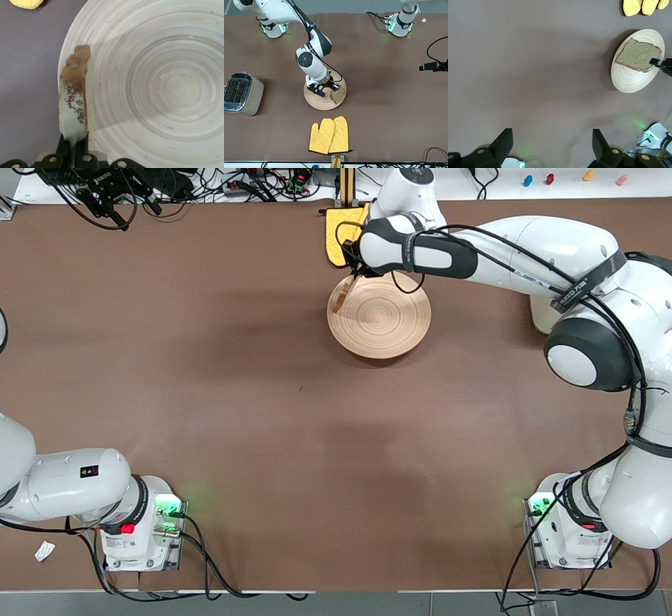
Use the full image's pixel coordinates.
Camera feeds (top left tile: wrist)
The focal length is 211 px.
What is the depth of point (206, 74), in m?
0.243
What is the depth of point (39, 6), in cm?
30.7
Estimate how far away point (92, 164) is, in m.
0.111
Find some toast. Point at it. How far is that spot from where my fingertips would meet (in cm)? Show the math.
Where the fingertips would meet: at (75, 142), depth ≈ 16.4 cm
Toast: at (74, 98), depth ≈ 13.6 cm
Ahead = object depth − fingertip depth = 13.6 − 16.4 = -2.8 cm
Right of the fingertips ≈ 0.2 cm
Down from the fingertips ≈ -3.9 cm
Distance = √(ahead² + right² + down²) = √((-2.8)² + 0.2² + (-3.9)²) = 4.8 cm
